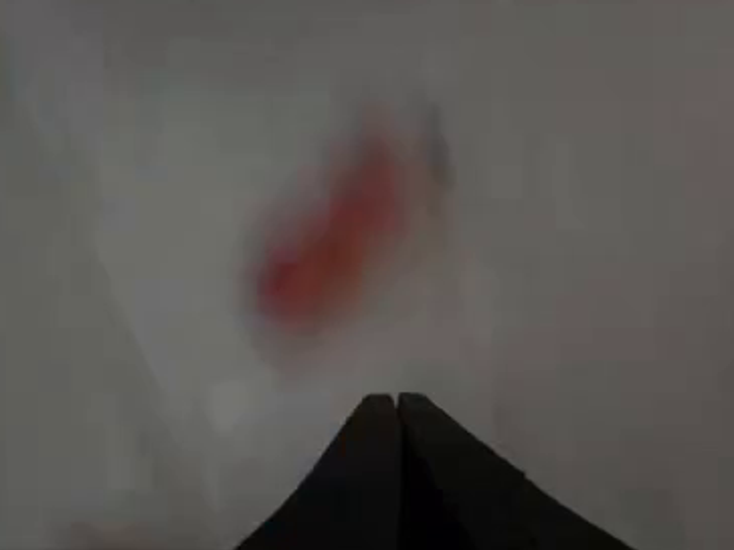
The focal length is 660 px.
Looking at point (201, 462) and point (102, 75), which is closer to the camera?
point (201, 462)

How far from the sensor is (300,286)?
165 mm

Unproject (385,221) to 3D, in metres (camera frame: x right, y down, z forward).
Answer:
(0.004, -0.013, 0.168)

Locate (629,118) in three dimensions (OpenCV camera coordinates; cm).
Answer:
(6.5, -3.9, 16.9)

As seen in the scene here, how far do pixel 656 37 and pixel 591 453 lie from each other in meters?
0.106

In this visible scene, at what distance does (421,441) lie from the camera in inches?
3.28

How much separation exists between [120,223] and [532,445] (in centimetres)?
11.9

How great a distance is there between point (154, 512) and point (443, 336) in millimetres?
82

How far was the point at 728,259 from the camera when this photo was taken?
0.519 ft

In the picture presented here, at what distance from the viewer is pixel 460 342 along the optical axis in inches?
6.26

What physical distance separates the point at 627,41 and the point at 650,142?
0.092ft

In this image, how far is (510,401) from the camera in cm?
15.5

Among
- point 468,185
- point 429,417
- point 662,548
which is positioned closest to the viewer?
point 429,417

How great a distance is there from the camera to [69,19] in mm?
190

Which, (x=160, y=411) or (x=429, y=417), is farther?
(x=160, y=411)

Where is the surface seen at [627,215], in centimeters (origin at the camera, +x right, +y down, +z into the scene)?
(6.3, -1.4, 16.3)

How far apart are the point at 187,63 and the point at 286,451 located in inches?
4.31

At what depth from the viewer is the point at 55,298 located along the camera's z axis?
17.0 centimetres

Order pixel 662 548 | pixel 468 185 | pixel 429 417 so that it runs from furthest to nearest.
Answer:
1. pixel 468 185
2. pixel 662 548
3. pixel 429 417

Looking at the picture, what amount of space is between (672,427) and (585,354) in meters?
0.025

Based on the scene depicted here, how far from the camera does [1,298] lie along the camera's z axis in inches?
6.76

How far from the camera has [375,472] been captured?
0.074 meters
